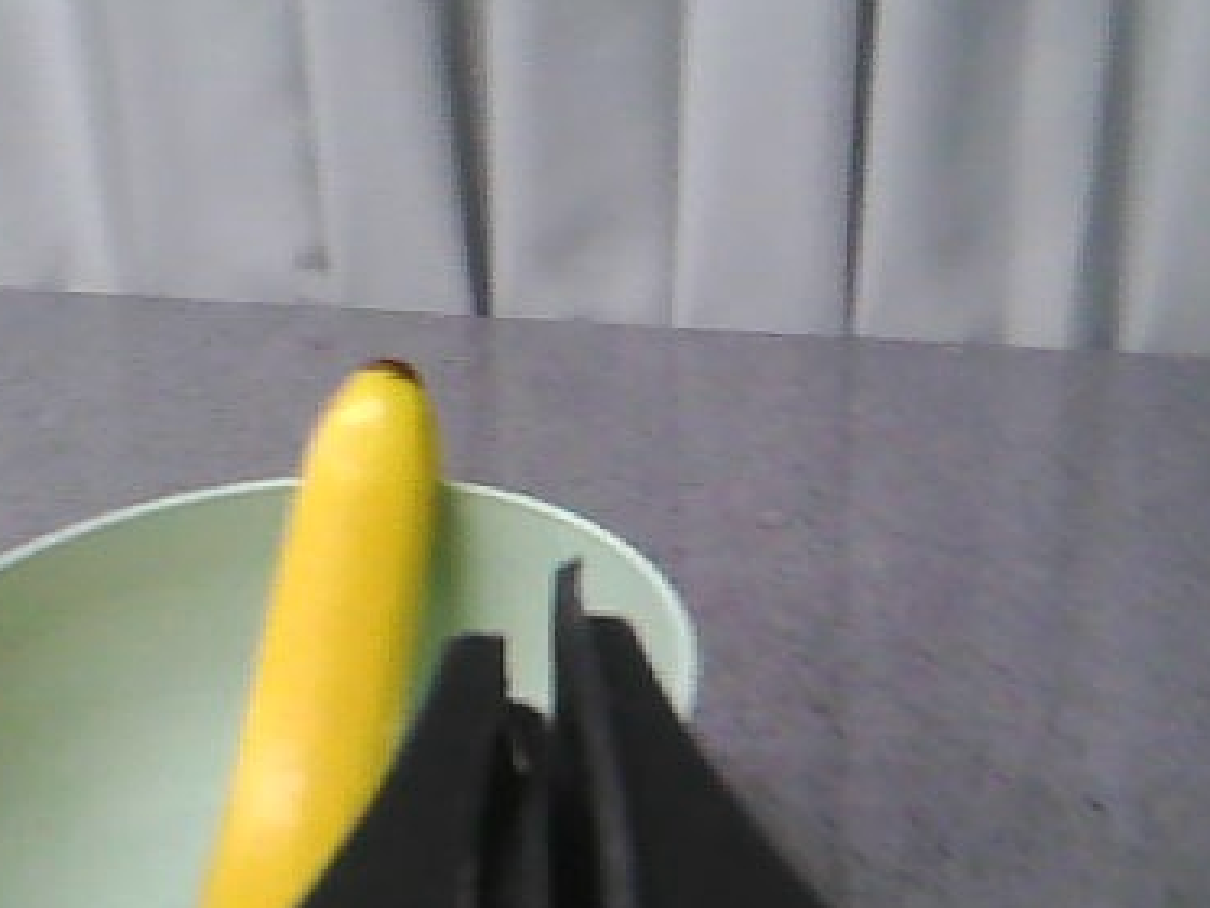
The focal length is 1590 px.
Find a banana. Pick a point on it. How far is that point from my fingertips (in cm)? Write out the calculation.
Where the fingertips would meet: pixel (553, 751), depth ~ 11.7 cm
Banana: pixel (332, 676), depth ~ 39.4 cm
Ahead = object depth - fingertip depth = 39.4 - 11.7 = 27.7 cm
Right of the fingertips ~ -4.7 cm
Down from the fingertips ~ 5.8 cm
Distance = sqrt(ahead**2 + right**2 + down**2) = sqrt(27.7**2 + (-4.7)**2 + 5.8**2) = 28.7 cm
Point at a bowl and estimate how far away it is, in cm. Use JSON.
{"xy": [14, 757], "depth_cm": 40.9}
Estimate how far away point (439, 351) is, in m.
0.813
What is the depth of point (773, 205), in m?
0.791
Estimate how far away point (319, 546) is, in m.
0.412
